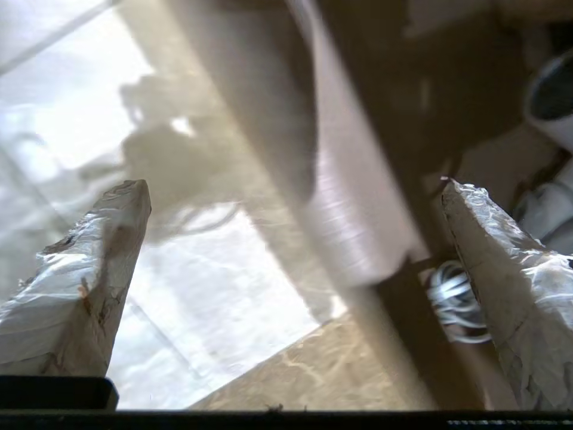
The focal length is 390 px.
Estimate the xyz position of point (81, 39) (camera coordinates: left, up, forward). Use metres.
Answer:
(0.230, 0.197, 0.412)

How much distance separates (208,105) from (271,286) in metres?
0.275

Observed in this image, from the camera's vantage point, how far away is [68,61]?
41.6 centimetres

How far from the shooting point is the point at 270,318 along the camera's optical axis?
58.7 cm

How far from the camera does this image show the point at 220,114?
471mm

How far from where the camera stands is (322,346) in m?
0.618

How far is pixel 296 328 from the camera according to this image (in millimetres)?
605

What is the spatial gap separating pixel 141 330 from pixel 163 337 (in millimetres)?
33

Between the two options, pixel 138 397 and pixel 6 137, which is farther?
pixel 138 397

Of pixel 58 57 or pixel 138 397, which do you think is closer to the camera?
pixel 58 57

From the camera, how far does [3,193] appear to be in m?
0.443

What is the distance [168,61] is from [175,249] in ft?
0.789

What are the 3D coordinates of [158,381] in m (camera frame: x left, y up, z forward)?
(0.200, -0.259, 0.576)

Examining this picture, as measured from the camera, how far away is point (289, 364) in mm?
620

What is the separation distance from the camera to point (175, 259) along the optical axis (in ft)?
1.699

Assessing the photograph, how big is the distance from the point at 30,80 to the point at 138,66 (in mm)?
121

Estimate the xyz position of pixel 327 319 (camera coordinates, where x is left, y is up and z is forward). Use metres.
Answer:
(-0.064, -0.169, 0.616)

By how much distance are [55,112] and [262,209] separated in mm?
279

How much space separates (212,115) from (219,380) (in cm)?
41.2

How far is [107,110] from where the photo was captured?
0.440 metres
